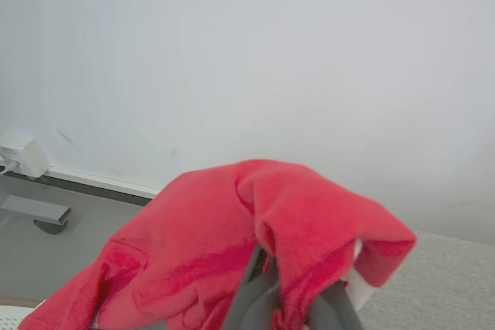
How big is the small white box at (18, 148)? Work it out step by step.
Physical size ≈ 11.9 cm
Edges: (7, 133), (38, 176)
Size in the image = sqrt((38 - 7)^2 + (176 - 133)^2) = 53 px
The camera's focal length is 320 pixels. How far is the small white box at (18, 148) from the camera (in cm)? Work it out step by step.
Depth = focal length * physical size / size in the image = 320 * 11.9 / 53 = 71.8 cm
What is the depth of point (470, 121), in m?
0.42
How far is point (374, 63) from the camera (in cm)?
40.2
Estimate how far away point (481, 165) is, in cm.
46.3
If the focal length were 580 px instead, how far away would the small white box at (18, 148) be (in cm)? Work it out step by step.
Depth = focal length * physical size / size in the image = 580 * 11.9 / 53 = 130.2 cm
